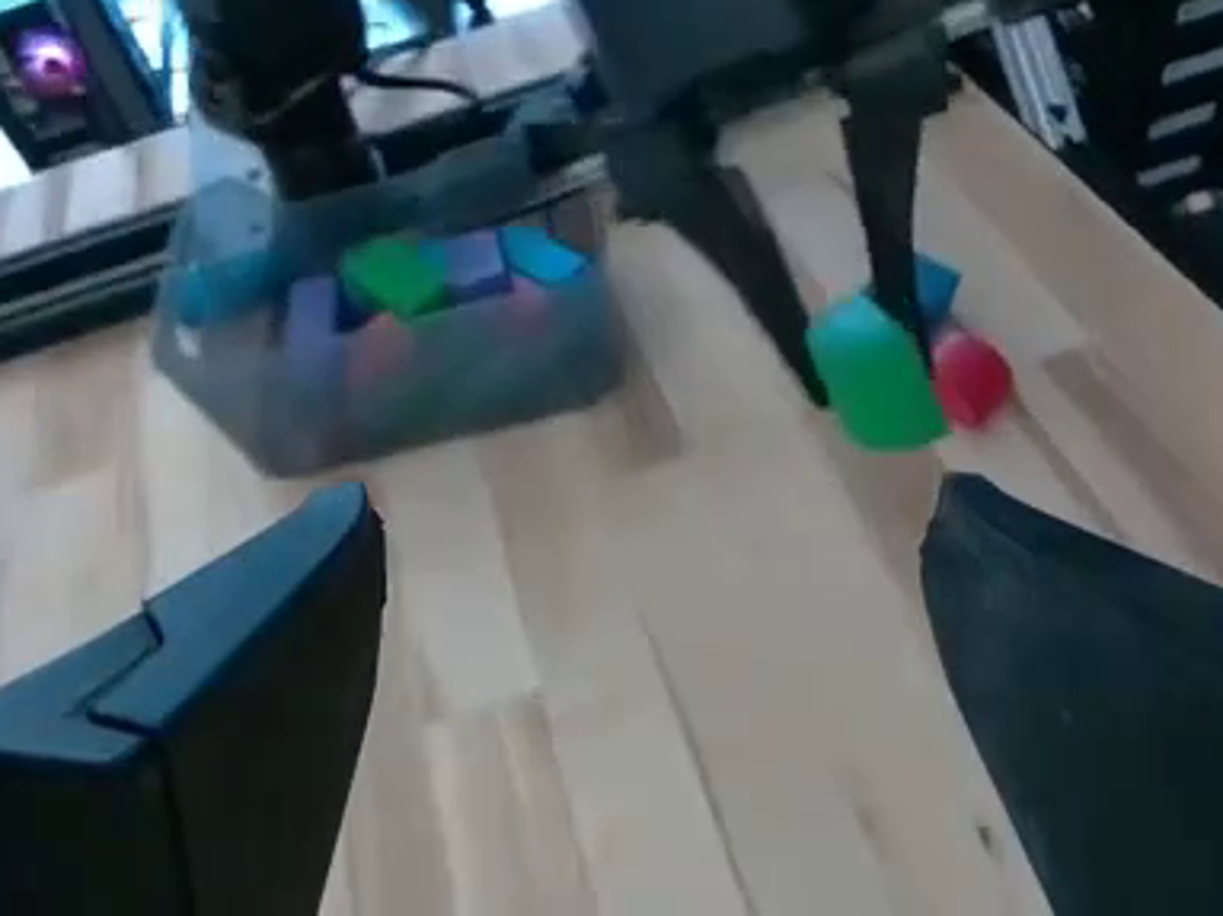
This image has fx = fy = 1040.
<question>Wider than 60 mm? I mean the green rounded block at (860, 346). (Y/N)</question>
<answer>N.</answer>
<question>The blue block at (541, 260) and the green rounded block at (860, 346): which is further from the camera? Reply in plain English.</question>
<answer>The blue block, I'd say.</answer>
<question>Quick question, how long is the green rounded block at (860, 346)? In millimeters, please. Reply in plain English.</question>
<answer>41 mm.</answer>
